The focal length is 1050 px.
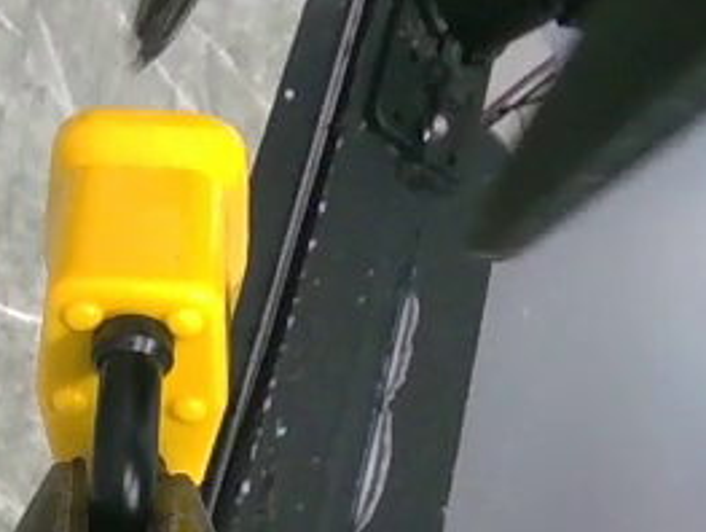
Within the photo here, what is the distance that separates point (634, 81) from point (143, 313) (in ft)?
0.277

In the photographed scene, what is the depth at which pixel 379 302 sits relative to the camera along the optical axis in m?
0.513

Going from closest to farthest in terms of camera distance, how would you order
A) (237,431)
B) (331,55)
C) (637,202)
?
(237,431) → (331,55) → (637,202)

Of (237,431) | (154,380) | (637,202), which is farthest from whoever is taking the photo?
(637,202)

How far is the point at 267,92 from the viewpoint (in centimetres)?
50.1

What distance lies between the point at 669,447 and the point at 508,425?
0.148 metres

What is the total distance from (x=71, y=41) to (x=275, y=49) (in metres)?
0.112

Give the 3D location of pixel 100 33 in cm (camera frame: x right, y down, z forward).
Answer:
(-10.6, -9.8, 44.1)

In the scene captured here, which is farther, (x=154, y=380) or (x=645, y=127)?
(x=645, y=127)

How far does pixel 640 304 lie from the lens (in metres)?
0.666

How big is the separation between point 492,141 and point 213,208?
1.542 feet

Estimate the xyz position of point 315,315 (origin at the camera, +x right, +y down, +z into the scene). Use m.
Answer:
(-0.018, 0.023, 0.484)

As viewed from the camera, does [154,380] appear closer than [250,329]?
Yes

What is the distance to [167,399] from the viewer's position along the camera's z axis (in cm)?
13.9

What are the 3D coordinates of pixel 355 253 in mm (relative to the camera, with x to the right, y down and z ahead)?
(0, -5, 511)

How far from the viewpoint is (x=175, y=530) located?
11.3 cm

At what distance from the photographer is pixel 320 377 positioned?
1.565 feet

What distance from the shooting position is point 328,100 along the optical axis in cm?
53.1

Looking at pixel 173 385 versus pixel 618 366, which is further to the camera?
pixel 618 366

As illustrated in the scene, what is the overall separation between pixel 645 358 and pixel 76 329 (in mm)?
570

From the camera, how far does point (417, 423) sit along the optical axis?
0.509m

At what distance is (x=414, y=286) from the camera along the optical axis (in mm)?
531

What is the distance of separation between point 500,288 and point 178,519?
47.2 cm
